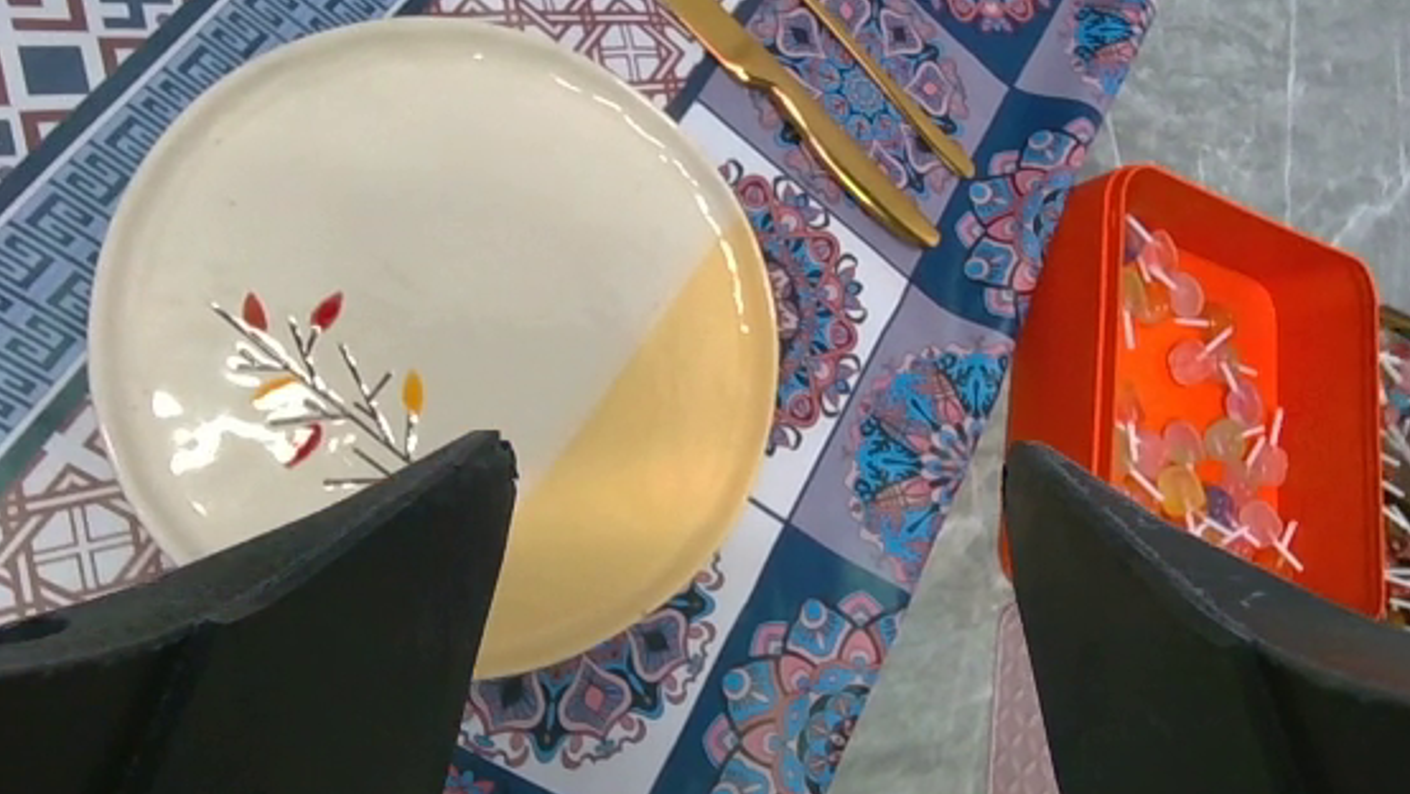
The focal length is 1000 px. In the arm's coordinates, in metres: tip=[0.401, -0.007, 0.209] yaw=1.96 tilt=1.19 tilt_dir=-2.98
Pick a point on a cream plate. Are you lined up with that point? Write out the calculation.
Cream plate: pixel (418, 235)
Going straight down, the gripper lands at: (475, 527)
Gap right in the picture ≈ -0.029 m
Gap up in the picture ≈ 0.088 m
Picture right, in the arm's axes = (cos(yaw), sin(yaw)) = (cos(1.96), sin(1.96)) = (-0.379, 0.925)
Picture up, in the arm's axes = (-sin(yaw), cos(yaw)) = (-0.925, -0.379)
Move = gap right × picture right + gap up × picture up = -0.029 × (-0.379, 0.925) + 0.088 × (-0.925, -0.379) = (-0.070, -0.060) m
New position = tip + move = (0.401, -0.007) + (-0.070, -0.060) = (0.331, -0.067) m
Length of the move = √((-0.070)² + (-0.060)²) = 0.092 m
Lined up (within 0.02 m)? 0.092 ≥ 0.02, so no
